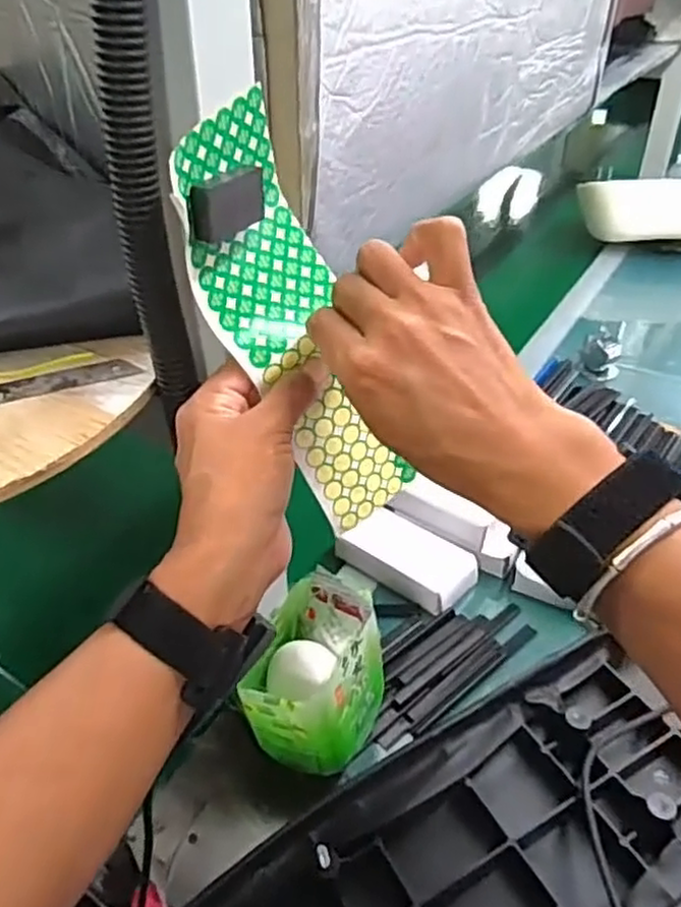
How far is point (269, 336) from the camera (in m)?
0.341
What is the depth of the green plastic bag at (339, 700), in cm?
50.8
